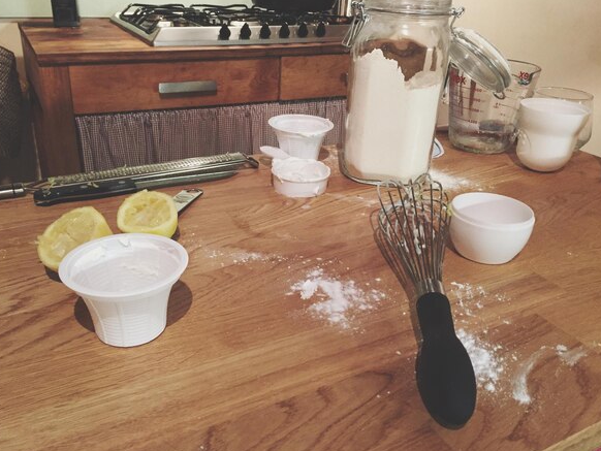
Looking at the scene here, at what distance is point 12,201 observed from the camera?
0.78 metres

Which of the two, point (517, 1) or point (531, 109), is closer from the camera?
point (531, 109)

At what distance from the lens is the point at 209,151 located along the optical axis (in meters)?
1.72

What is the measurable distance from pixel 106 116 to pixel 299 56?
24.8 inches

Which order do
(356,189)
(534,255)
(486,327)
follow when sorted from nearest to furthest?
(486,327) < (534,255) < (356,189)

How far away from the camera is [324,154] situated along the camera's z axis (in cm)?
105

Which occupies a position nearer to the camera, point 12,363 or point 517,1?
point 12,363

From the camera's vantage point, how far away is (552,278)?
0.69 metres

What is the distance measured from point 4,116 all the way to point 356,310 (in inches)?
58.0

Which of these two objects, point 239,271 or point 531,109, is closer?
point 239,271

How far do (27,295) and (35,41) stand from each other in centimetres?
119

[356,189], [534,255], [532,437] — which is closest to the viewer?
[532,437]

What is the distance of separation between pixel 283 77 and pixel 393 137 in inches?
36.9

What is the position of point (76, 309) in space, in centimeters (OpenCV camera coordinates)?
(-24, 9, 57)

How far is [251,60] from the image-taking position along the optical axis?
5.38ft

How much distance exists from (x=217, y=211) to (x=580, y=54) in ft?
3.82

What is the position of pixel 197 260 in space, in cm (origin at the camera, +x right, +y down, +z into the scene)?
(-13, 4, 68)

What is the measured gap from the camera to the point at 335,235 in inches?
29.8

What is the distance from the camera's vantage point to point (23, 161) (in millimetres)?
2034

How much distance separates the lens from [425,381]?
0.47 m

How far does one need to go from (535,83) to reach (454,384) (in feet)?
2.73

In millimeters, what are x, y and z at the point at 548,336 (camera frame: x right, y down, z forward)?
(266, 119, 577)

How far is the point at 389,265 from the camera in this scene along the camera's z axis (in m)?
0.69
